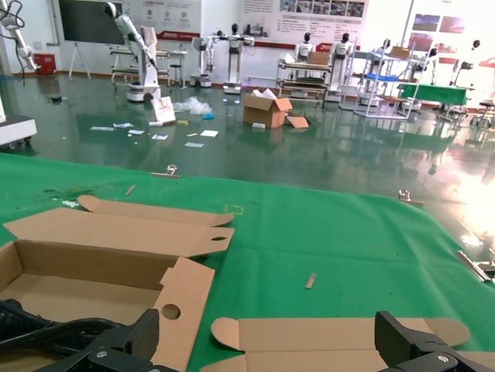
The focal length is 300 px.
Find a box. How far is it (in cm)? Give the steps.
Pixel: (317, 57)
Edges: (308, 58), (329, 58)
Apparent size = 329 − 308 = 21 px
Real size ≈ 34.9 cm
Distance from the camera = focal length × real size ÷ apparent size = 300 × 34.9 ÷ 21 = 498.6 cm
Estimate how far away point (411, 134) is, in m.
4.102
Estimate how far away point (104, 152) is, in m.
2.857
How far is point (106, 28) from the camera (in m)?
4.998
